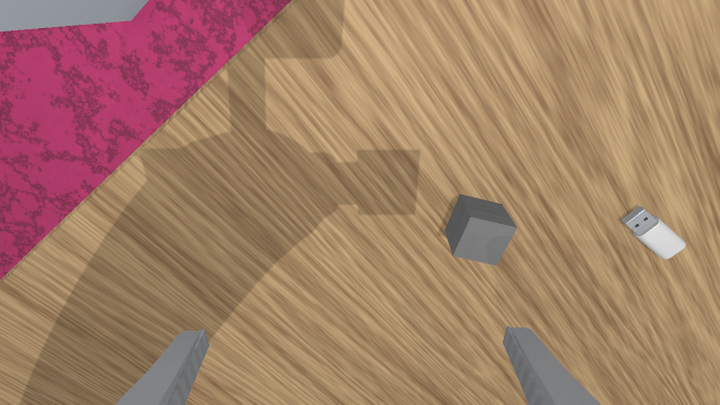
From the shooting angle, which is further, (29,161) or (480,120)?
(29,161)

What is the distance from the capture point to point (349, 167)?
20.0 cm

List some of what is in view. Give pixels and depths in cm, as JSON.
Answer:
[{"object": "block", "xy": [479, 230], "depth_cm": 18.8}, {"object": "USB stick", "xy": [654, 233], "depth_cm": 20.6}]

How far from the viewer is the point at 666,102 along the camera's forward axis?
0.180 meters

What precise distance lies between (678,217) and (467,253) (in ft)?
0.412

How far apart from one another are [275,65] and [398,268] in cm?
13.5

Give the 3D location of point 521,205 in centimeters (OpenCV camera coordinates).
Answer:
(9.0, 0.2, 20.9)

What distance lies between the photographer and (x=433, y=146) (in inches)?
7.63

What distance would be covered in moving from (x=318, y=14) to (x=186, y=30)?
0.906 meters

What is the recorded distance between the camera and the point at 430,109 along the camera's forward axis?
185 mm

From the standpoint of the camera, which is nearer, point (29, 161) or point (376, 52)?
point (376, 52)

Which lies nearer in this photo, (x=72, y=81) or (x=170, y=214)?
(x=170, y=214)

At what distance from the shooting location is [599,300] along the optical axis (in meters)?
0.240

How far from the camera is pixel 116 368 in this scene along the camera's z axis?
0.284 metres

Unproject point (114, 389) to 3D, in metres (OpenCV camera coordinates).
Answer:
(-0.195, 0.148, 0.296)

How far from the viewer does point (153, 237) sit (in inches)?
8.88

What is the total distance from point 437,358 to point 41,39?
1186mm

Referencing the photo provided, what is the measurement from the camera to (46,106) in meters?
1.003
